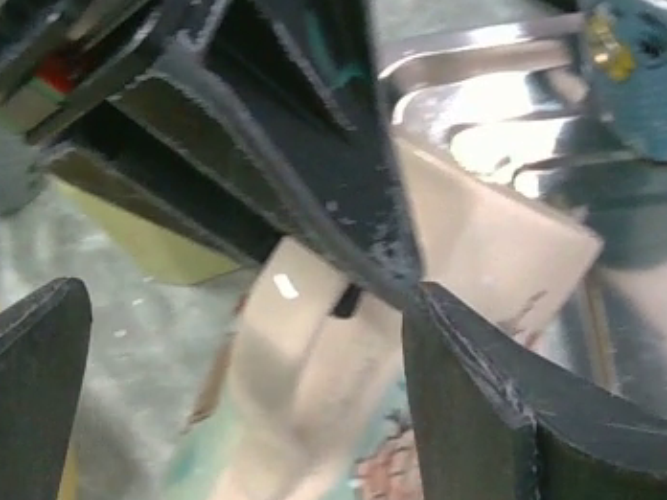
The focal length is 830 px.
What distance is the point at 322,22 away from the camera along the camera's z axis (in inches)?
6.66

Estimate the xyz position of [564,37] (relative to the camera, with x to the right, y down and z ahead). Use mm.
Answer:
(101, -94, 368)

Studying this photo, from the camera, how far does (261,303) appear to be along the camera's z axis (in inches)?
7.16

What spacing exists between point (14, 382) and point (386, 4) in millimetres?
323

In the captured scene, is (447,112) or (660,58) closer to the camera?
(660,58)

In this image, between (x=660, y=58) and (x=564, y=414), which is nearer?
(x=564, y=414)

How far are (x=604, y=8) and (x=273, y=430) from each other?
0.17 metres

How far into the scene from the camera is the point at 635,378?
0.32 m

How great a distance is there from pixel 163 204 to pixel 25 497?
0.07 m

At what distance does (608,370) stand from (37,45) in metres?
0.25

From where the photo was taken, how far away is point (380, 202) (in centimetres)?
17.4

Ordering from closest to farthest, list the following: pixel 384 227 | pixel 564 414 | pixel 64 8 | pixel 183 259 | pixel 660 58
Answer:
pixel 564 414 → pixel 64 8 → pixel 384 227 → pixel 660 58 → pixel 183 259

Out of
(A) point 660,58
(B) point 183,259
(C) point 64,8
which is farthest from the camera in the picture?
(B) point 183,259

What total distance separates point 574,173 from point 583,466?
29.8cm

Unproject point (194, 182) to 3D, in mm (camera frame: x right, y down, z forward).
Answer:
(-30, -14, 176)

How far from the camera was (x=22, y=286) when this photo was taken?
367 millimetres

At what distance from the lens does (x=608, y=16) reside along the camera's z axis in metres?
0.27

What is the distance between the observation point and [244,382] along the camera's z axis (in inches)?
7.63

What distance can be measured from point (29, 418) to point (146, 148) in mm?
71

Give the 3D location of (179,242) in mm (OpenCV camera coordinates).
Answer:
(-60, -3, 320)

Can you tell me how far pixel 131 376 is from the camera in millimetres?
345

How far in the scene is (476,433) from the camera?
0.10m

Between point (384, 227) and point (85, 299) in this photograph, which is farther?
point (384, 227)
